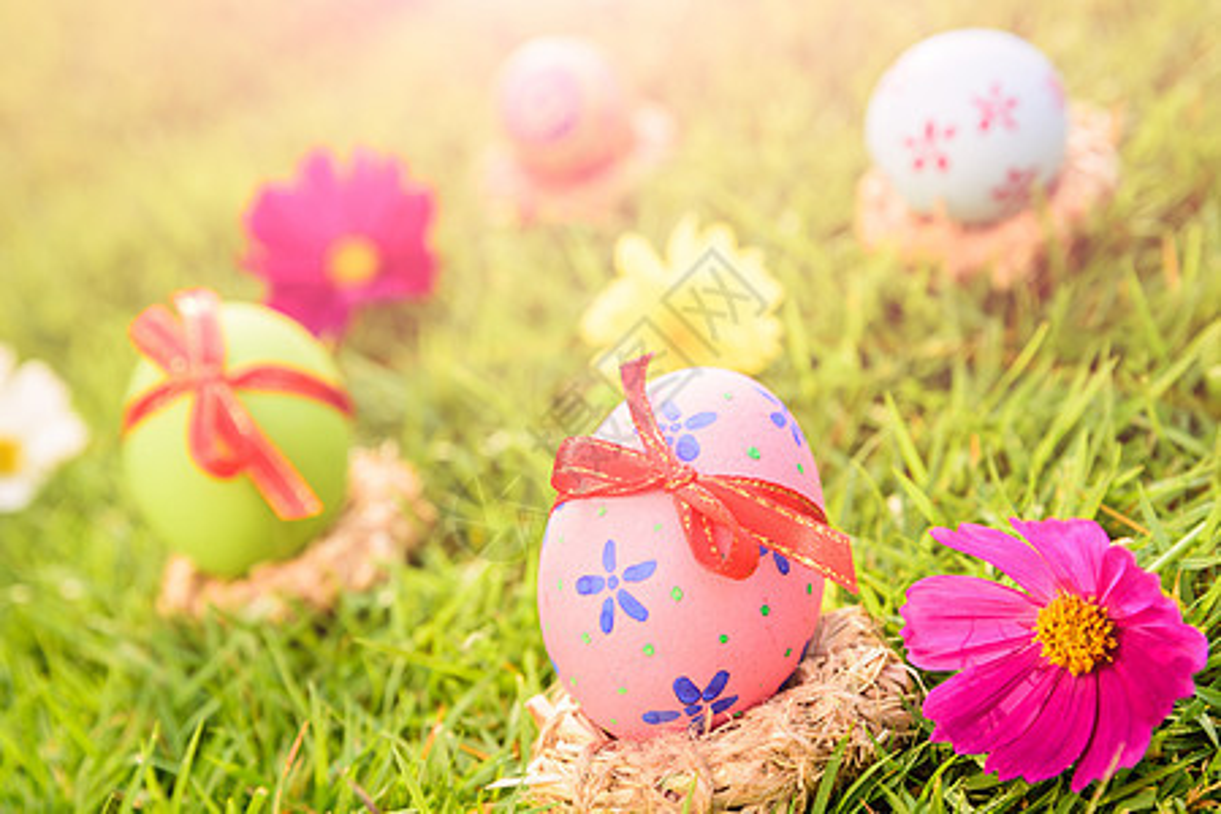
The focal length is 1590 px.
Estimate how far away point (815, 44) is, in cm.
45.9
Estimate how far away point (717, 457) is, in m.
0.246
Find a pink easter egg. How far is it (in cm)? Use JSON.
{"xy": [657, 584], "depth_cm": 24.3}
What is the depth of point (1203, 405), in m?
0.304
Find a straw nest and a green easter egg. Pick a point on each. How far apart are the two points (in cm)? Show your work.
Straw nest: pixel (326, 557), depth: about 33.8 cm
Green easter egg: pixel (237, 500), depth: about 32.6 cm
Gap in the image plane: about 2.1 cm
Depth gap = 33.8 - 32.6 = 1.2 cm
Total distance = sqrt(gap in the image plane^2 + depth gap^2) = sqrt(2.1^2 + 1.2^2) = 2.4 cm
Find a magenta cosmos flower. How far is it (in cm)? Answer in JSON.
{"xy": [1051, 652], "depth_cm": 23.4}
